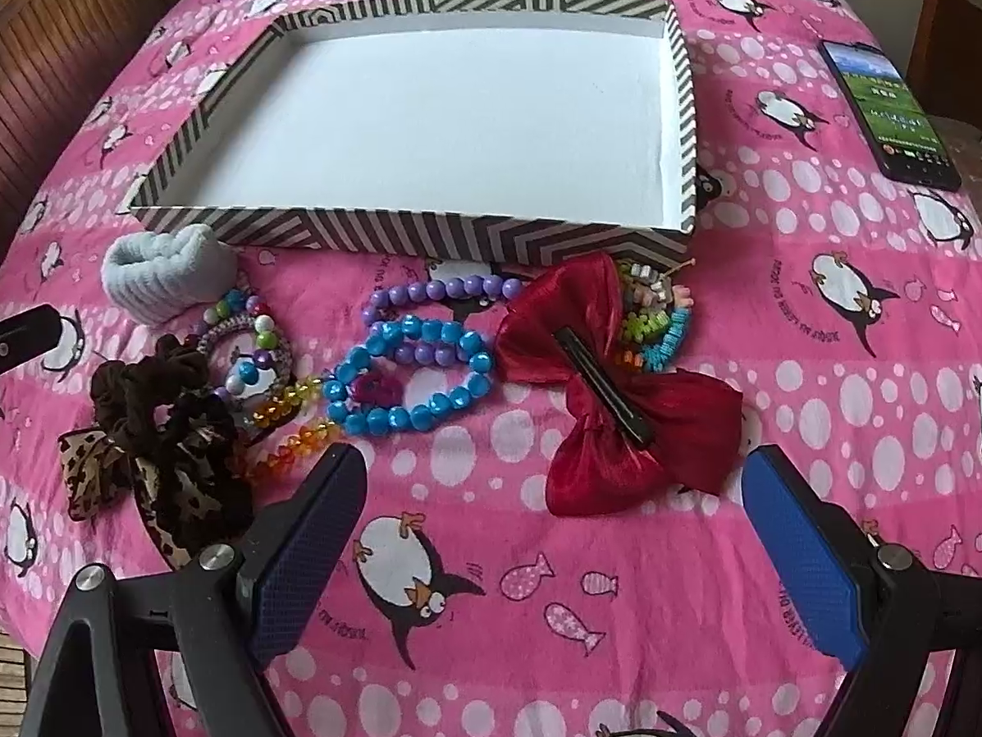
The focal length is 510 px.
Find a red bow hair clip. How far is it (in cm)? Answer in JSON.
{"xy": [648, 433], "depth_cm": 18.0}
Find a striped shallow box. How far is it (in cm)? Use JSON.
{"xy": [530, 240], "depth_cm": 22.0}
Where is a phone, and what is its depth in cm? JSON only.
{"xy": [908, 148], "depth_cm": 27.8}
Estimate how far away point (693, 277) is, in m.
0.235
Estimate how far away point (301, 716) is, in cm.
13.9
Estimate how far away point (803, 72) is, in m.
0.321
